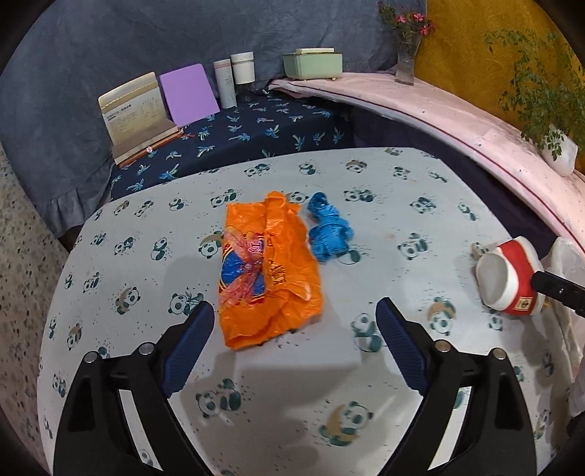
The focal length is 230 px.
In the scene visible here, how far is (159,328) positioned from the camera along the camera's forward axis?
0.531 feet

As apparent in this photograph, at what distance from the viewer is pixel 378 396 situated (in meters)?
0.119

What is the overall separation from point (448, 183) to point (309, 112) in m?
0.461

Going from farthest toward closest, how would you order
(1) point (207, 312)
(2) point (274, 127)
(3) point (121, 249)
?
(2) point (274, 127) > (3) point (121, 249) > (1) point (207, 312)

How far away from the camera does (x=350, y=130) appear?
66.9cm

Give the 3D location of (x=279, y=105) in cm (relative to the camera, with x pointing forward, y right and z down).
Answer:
(66.6, -4.6, -44.5)

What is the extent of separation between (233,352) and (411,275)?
164 mm

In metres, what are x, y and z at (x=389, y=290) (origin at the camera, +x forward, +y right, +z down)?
(0.175, 0.081, 0.044)

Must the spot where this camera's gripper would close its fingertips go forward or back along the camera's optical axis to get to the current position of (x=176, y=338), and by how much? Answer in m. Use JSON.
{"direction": "back", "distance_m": 0.056}

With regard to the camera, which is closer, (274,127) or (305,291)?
(305,291)

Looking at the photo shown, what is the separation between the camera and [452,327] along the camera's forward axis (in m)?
0.143

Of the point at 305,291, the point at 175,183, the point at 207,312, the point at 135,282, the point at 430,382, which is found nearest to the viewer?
the point at 430,382

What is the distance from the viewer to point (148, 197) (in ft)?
0.998

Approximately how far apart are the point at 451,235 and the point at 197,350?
0.257 m

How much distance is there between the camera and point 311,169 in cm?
30.1

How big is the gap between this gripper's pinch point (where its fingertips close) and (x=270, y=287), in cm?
2.8

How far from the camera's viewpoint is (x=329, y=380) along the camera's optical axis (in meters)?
0.132

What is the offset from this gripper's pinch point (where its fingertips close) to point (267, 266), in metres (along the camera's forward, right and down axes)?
(0.050, -0.020, -0.012)

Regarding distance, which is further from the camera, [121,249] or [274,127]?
[274,127]

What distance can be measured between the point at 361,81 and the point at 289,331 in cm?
86.6

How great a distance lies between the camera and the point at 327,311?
0.168m

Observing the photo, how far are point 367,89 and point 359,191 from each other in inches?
20.82

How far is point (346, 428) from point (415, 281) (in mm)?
135

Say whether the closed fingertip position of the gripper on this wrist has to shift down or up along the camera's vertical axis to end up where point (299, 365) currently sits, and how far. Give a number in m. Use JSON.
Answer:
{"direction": "down", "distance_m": 0.056}

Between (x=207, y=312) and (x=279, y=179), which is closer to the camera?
(x=207, y=312)

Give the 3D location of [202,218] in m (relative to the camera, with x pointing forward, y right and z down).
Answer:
(0.255, -0.109, -0.024)

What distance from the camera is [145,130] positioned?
53.1cm
